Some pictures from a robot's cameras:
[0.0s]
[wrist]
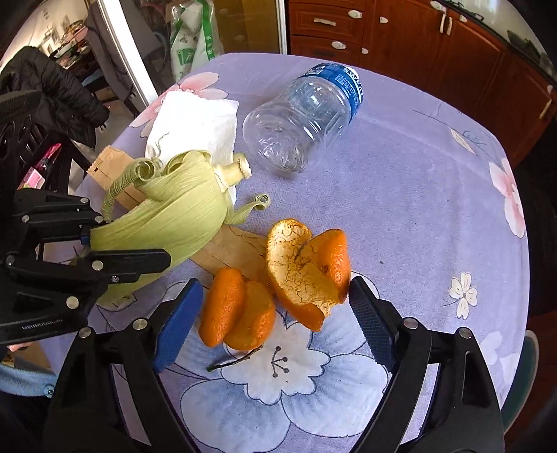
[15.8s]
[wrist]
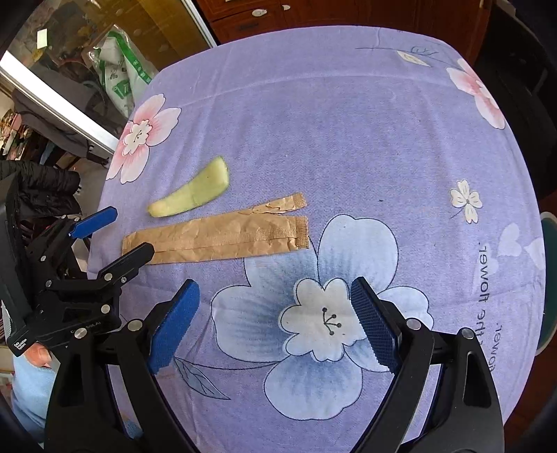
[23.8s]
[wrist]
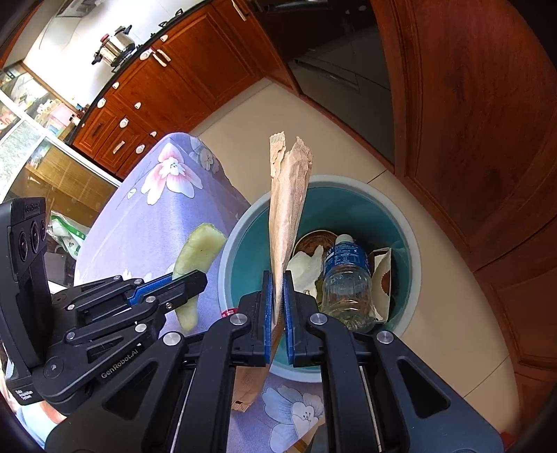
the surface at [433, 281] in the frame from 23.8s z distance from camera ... 471 millimeters
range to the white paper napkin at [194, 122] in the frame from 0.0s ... 187 millimeters
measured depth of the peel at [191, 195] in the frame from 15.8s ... 187 millimeters
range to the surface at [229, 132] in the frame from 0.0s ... 191 millimeters
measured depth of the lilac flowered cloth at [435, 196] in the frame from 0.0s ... 159 millimeters
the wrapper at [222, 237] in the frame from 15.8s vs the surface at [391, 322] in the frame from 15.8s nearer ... the surface at [391, 322] in the frame from 15.8s
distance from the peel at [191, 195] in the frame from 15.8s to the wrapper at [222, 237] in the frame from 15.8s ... 54 millimeters
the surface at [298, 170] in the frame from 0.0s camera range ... 167 millimeters
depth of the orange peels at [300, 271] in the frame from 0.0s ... 122 millimeters
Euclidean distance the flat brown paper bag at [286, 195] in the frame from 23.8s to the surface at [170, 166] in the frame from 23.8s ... 309 millimeters
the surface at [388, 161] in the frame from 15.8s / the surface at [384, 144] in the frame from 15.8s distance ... 18 millimeters
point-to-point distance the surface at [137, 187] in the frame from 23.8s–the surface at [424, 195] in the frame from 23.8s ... 692 millimeters
